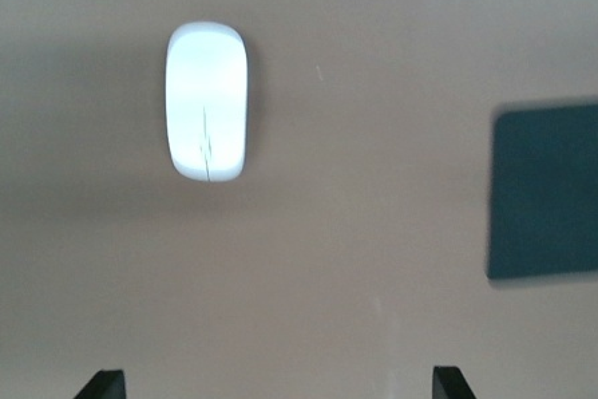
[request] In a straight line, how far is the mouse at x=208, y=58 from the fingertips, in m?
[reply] Around 0.26 m.
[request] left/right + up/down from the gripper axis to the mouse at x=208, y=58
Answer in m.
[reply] 0.07 m to the left / 0.13 m up.
